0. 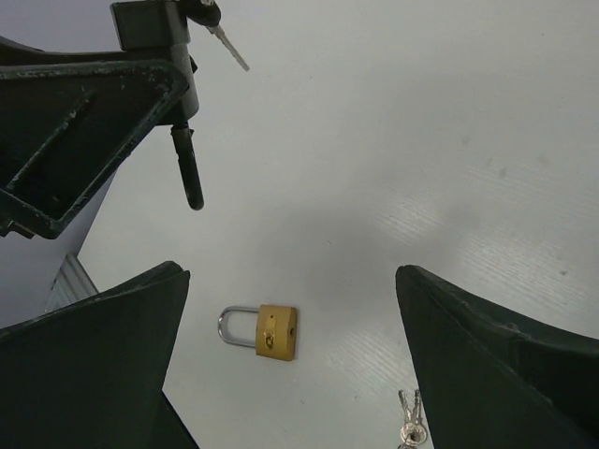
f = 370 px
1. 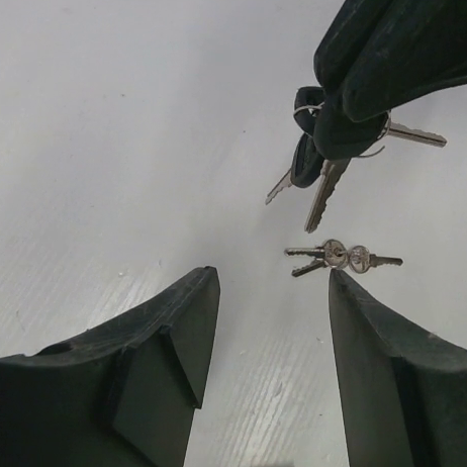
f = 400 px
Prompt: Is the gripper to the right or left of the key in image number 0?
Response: left

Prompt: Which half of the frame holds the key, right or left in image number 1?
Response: right

